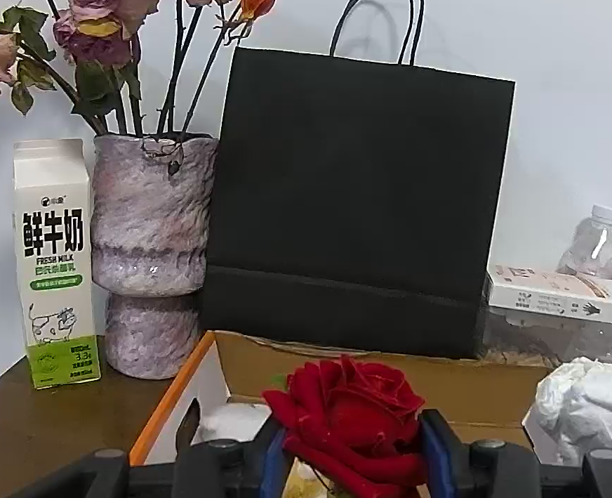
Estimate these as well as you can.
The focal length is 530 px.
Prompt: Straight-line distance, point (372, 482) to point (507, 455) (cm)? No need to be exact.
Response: 4

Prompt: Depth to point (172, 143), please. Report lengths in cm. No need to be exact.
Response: 45

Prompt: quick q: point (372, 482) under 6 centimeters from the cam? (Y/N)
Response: N

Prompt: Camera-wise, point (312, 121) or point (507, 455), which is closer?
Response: point (507, 455)

